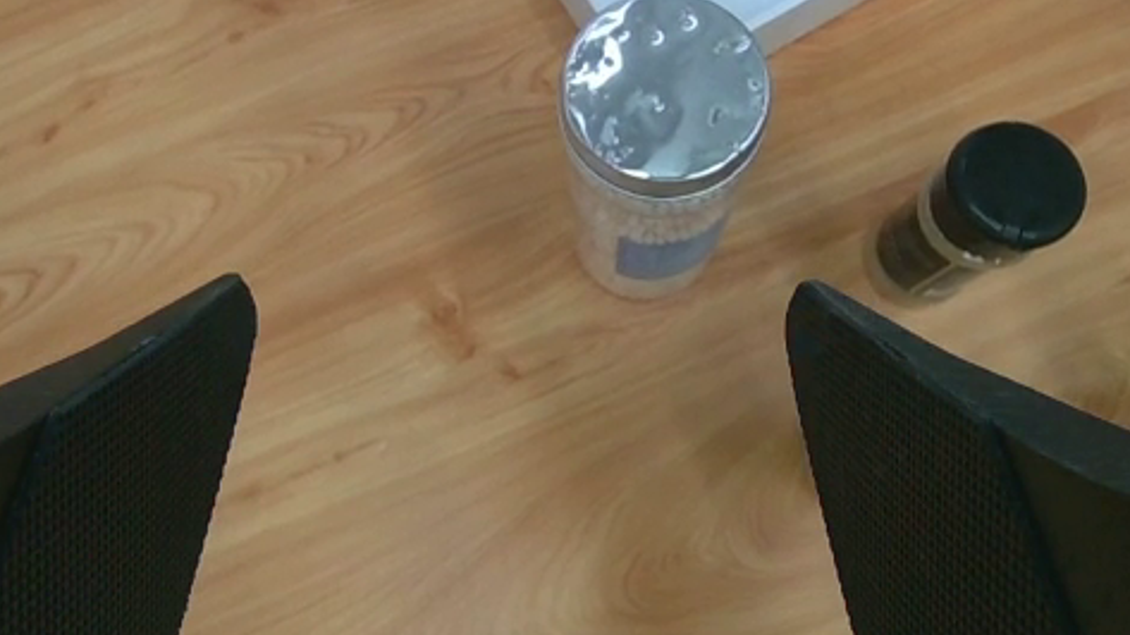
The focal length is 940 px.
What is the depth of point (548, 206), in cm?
40.0
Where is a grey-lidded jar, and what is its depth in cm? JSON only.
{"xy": [665, 77], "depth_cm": 25.2}
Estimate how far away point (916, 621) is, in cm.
10.0
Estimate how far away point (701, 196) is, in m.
0.26
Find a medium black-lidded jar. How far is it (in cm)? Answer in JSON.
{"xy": [1004, 196], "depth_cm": 27.9}
